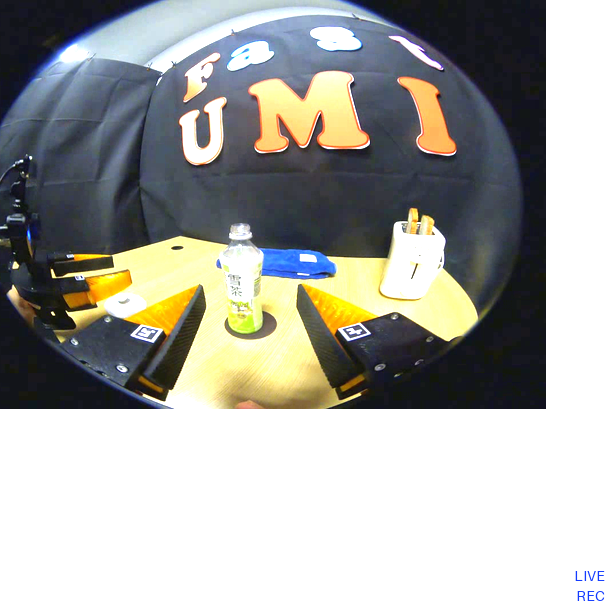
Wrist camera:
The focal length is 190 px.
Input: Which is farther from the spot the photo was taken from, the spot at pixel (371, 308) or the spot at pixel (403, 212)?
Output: The spot at pixel (403, 212).
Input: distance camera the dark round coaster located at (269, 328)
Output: Roughly 21.8 centimeters.
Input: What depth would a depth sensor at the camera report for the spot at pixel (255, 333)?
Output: Roughly 20.6 centimeters.
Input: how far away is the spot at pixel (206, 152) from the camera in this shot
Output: Roughly 59.2 centimeters.
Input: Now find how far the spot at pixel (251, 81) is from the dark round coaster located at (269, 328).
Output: Roughly 73.7 centimeters.
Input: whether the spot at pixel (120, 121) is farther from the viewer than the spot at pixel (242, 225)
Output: Yes.
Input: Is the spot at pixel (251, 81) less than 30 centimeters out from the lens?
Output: No.
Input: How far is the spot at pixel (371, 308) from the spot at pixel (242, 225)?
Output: Roughly 28.3 centimeters.
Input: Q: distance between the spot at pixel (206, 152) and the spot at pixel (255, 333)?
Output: Roughly 61.4 centimeters.
